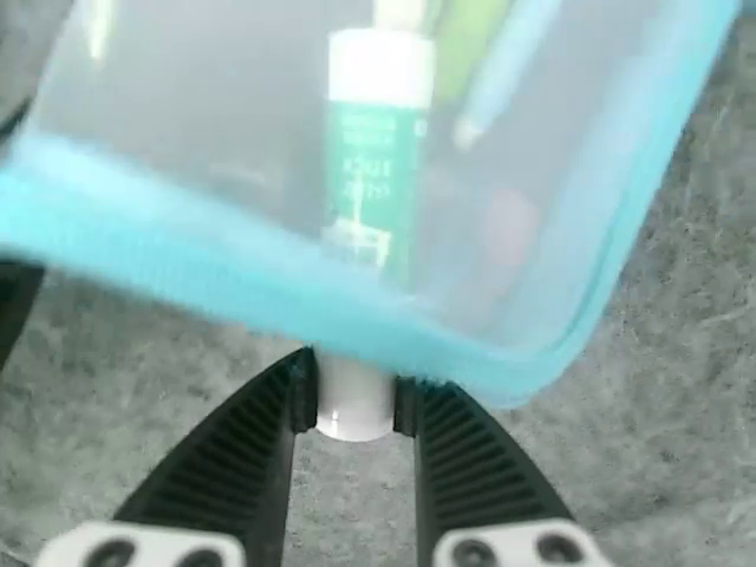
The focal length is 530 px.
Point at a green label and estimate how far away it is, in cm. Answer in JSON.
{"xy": [373, 141], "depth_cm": 9.8}
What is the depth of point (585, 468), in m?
0.224
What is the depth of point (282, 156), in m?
0.180
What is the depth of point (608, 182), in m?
0.182
